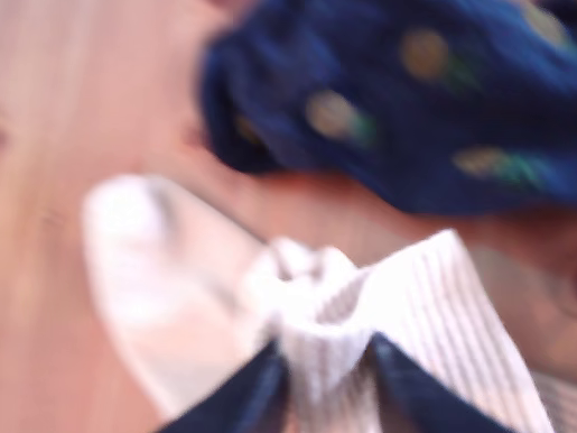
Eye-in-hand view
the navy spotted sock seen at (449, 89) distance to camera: 150 mm
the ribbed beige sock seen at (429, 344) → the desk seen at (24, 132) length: 216 mm
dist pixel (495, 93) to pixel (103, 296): 151 mm
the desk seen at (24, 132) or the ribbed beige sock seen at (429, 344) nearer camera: the ribbed beige sock
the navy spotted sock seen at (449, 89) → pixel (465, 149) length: 18 mm
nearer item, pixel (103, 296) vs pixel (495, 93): pixel (495, 93)
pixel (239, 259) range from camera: 195 mm
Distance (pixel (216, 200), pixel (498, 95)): 114 mm
